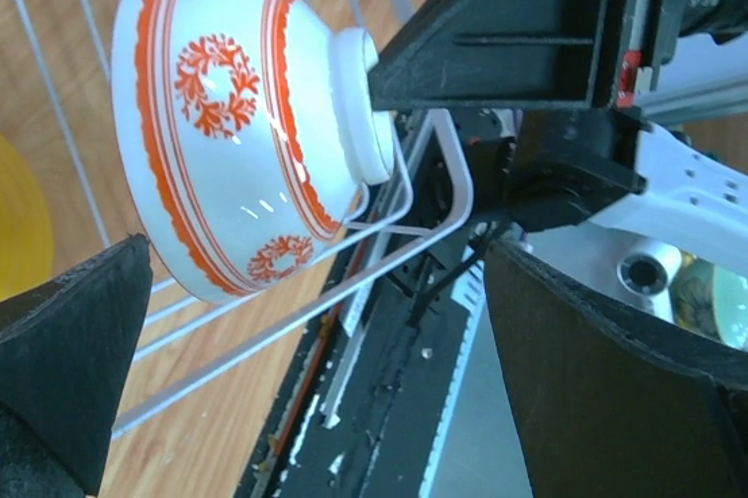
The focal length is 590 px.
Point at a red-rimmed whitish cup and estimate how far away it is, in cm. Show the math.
Location: (254, 139)
Edges: (121, 147), (367, 93)
Size in pixels = √((367 - 121)² + (147 - 93)²) = 252 px
Physical size ≈ 6.7 cm
Distance = focal length × physical size / size in pixels = 590 × 6.7 / 252 = 15.7 cm
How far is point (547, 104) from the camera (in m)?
0.211
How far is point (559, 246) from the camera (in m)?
0.589
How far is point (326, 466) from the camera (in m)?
0.364
